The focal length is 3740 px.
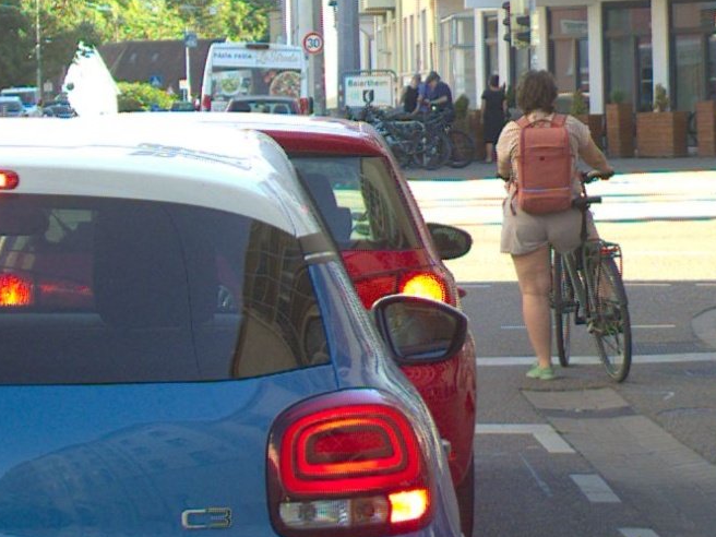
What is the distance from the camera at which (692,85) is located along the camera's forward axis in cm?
6773

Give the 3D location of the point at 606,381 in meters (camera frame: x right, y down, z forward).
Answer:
(1.35, 0.61, 20.27)

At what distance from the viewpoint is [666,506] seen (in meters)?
14.4

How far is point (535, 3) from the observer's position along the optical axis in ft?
255

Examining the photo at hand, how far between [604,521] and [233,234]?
7.81m

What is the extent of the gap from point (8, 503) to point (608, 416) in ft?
43.5

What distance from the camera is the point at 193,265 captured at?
5.88 metres

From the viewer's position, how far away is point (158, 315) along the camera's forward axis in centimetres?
575

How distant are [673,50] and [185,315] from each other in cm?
6779

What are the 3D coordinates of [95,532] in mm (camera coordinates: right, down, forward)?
(-393, 393, 5645)

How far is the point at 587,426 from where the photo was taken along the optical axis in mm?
17882

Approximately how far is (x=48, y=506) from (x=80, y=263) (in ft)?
1.31

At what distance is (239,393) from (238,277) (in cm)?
19

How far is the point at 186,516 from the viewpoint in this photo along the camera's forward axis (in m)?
5.67

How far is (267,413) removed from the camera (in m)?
5.81

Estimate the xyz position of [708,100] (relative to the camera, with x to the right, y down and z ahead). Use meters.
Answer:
(6.76, -3.21, 71.97)

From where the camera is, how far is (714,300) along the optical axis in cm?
2626
